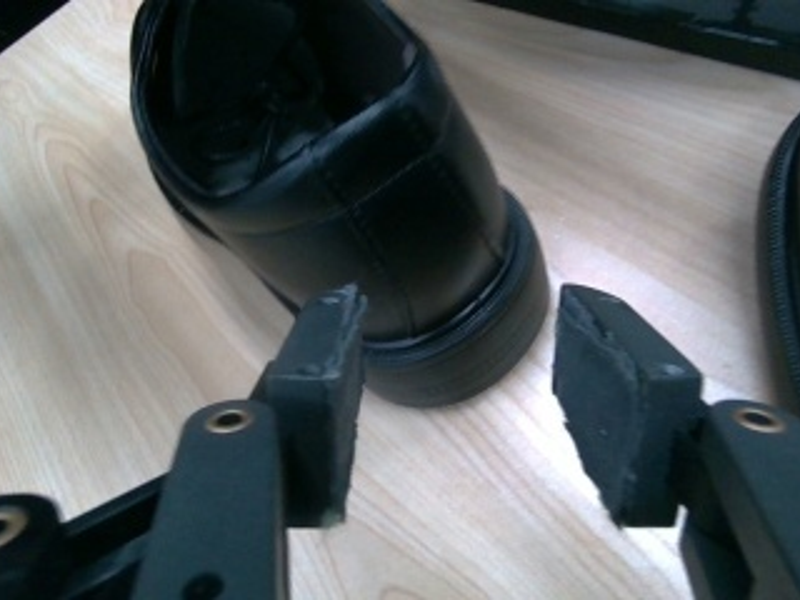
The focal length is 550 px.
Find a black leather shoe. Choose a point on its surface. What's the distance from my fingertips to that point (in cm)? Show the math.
Where the fingertips would meet: pixel (459, 331), depth ≈ 11.2 cm
Black leather shoe: pixel (318, 163), depth ≈ 11.1 cm
Ahead = object depth - fingertip depth = 11.1 - 11.2 = -0.1 cm
Right of the fingertips ≈ -2.9 cm
Down from the fingertips ≈ -3.4 cm
Straight-line distance = sqrt(ahead^2 + right^2 + down^2) = sqrt((-0.1)^2 + (-2.9)^2 + (-3.4)^2) = 4.5 cm
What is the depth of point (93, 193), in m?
0.303
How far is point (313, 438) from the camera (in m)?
0.072
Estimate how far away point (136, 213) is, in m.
0.283
